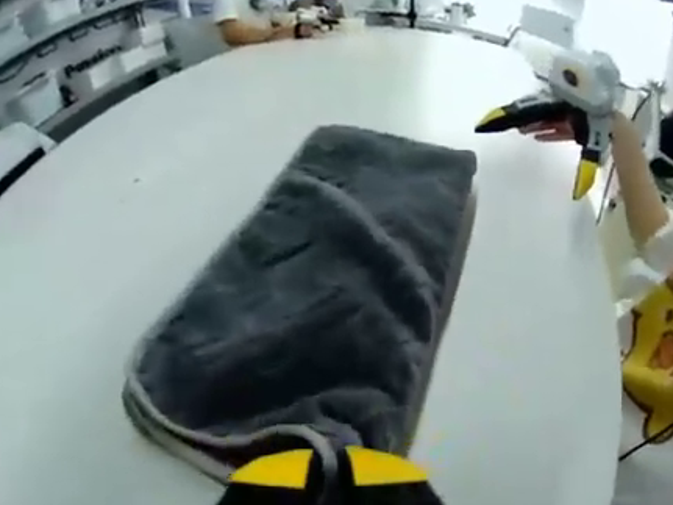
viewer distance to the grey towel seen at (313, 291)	8.1 in
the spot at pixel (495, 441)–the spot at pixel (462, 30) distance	150.8 in
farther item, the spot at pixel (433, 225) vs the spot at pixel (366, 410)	the spot at pixel (433, 225)
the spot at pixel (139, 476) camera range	5.8 in
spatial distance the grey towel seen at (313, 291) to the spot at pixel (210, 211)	7.2 in
